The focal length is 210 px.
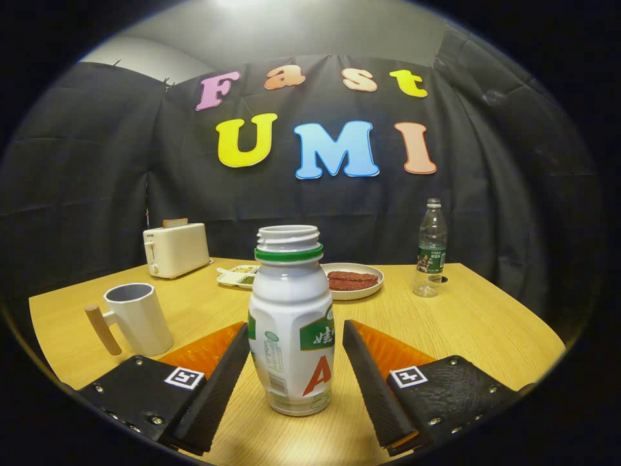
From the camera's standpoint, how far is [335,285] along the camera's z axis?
0.46 metres

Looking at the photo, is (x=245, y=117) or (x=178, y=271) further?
(x=245, y=117)

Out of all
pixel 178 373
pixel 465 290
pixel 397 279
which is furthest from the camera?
pixel 397 279

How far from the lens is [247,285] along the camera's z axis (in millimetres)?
485

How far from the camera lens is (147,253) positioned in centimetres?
52.6

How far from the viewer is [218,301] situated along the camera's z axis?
411 millimetres

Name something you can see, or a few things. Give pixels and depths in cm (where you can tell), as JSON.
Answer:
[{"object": "white cup", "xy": [139, 318], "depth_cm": 18.1}, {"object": "white juice bottle", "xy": [292, 330], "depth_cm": 9.9}, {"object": "cream toaster", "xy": [176, 250], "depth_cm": 56.4}, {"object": "small divided tray", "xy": [236, 276], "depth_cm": 53.5}, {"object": "clear plastic water bottle", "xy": [431, 249]}, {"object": "light wooden table", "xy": [462, 323], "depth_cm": 25.2}]

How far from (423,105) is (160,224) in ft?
5.29

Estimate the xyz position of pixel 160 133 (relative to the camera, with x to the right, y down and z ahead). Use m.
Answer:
(-0.967, -0.775, 0.983)

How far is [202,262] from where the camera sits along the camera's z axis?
67.3cm

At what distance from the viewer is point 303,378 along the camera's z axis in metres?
0.10

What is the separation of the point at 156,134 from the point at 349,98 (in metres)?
1.21

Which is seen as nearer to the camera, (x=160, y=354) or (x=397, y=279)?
(x=160, y=354)

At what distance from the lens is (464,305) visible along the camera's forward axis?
317mm

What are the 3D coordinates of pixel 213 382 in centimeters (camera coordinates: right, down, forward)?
(-4.1, 7.4, 6.2)

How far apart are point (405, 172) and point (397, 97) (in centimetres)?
48.2

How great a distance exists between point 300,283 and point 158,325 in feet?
0.83

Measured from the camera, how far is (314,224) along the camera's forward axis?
908 mm
